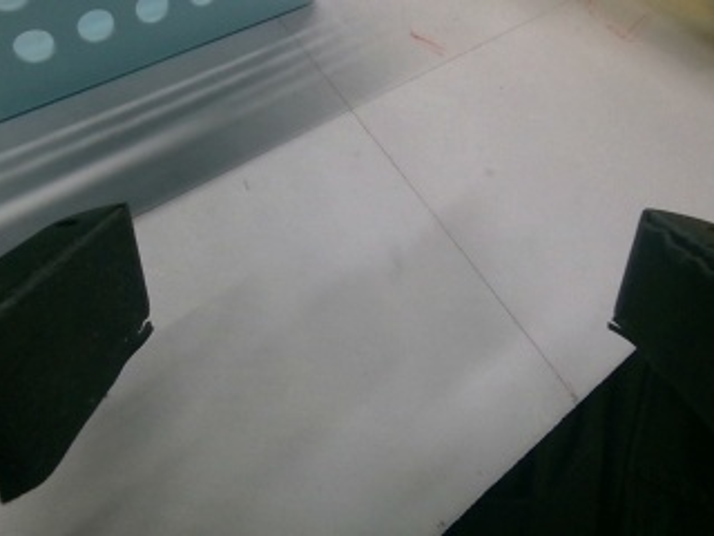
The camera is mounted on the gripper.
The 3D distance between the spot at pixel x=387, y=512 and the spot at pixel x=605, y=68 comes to 0.175 m.
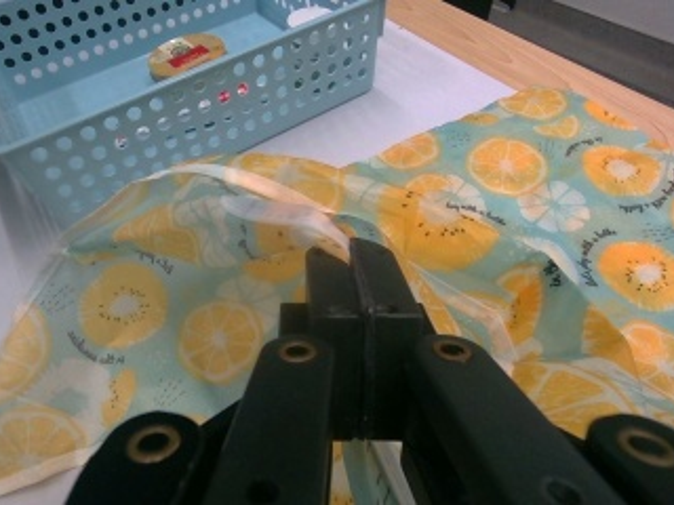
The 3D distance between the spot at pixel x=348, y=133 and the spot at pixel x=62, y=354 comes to 0.246 m.
